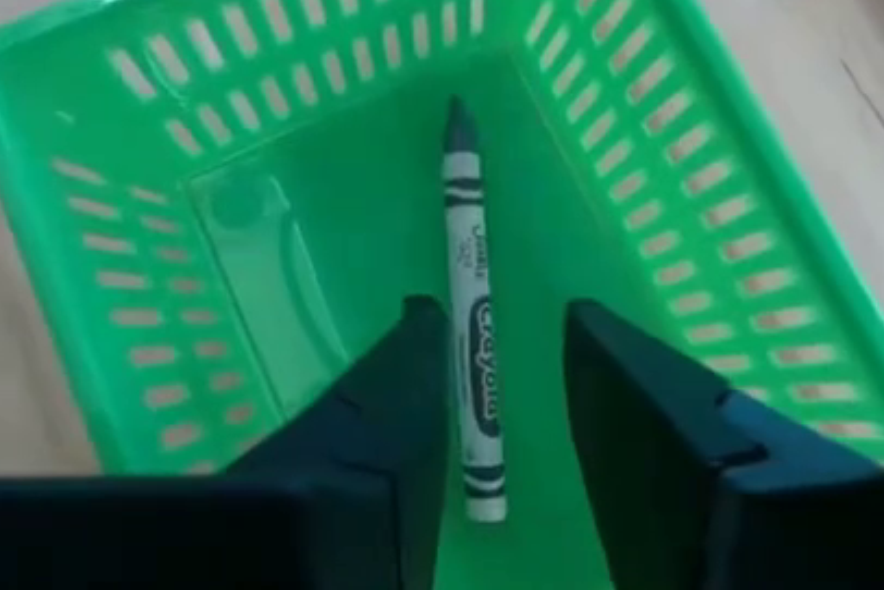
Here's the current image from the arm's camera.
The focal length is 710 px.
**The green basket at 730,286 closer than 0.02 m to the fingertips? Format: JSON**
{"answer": false}

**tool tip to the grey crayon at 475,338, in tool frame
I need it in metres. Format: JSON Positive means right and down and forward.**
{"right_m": -0.005, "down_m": 0.024, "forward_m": 0.036}

